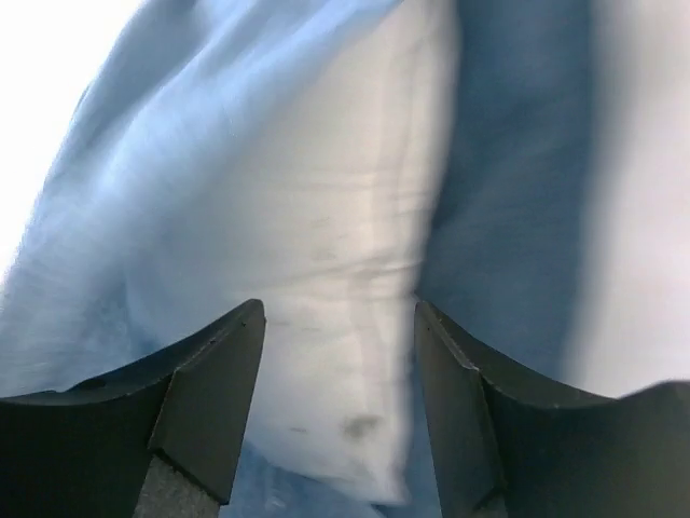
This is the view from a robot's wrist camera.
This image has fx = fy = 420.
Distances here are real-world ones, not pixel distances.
| the point at 481,498–the point at 666,145 distance | 21.0 cm |
| 3D distance between the point at 194,342 and the point at 215,421 | 1.9 cm |
| depth at the point at 588,366 | 23.0 cm |
| the point at 194,342 distance from viewpoint | 10.2 cm |
| range the point at 607,344 to the point at 157,488 | 22.7 cm |
| range to the point at 157,488 | 7.3 cm |
| estimated depth of the point at 481,498 | 7.4 cm |
